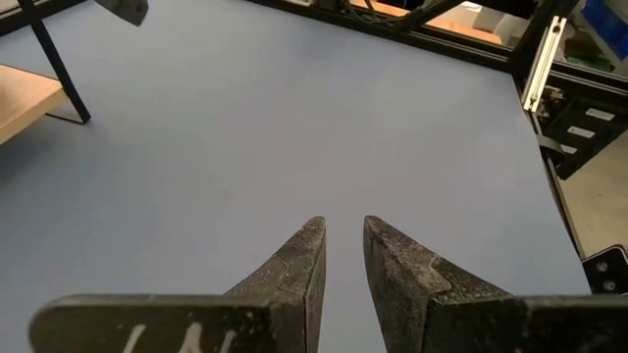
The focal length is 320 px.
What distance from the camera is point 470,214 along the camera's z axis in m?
0.329

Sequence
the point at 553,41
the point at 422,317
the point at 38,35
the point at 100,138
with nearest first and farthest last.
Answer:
the point at 422,317, the point at 38,35, the point at 100,138, the point at 553,41

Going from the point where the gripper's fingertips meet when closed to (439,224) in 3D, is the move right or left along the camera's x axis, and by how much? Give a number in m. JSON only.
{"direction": "right", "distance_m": 0.111}

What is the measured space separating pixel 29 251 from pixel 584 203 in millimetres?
2067

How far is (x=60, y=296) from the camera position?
0.216 meters

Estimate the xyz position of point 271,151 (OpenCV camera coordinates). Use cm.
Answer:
(-4.9, -3.0, 34.3)

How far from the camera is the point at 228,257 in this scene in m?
0.255

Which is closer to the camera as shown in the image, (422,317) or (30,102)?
(422,317)

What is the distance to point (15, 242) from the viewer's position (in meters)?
0.236

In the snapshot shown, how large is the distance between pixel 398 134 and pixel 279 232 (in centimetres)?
20.9

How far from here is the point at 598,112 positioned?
576mm

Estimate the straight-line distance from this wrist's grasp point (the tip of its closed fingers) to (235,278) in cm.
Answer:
16.4

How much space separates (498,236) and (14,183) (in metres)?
0.445

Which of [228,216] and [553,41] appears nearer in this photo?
[228,216]

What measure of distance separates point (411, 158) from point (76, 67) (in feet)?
1.382

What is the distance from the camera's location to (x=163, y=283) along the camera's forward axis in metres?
0.233

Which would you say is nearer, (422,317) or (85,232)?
(422,317)

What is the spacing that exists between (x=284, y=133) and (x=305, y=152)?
3.7cm

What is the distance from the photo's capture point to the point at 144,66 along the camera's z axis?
0.408 meters

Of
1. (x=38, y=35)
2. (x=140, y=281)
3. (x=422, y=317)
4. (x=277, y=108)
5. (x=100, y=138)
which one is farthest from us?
(x=277, y=108)

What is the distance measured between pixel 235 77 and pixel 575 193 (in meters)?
1.896

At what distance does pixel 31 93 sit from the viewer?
0.277 m

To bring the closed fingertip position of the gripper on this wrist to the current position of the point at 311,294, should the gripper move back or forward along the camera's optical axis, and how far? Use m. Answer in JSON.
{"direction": "back", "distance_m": 0.043}

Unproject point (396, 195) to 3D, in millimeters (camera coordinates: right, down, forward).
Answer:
(83, 16, 331)

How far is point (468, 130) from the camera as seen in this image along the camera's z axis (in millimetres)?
430

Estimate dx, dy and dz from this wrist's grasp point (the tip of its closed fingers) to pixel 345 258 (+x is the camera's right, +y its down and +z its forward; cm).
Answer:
(1.5, 4.8, 16.2)

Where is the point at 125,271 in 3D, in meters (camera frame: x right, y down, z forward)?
(-0.143, 0.068, 0.235)
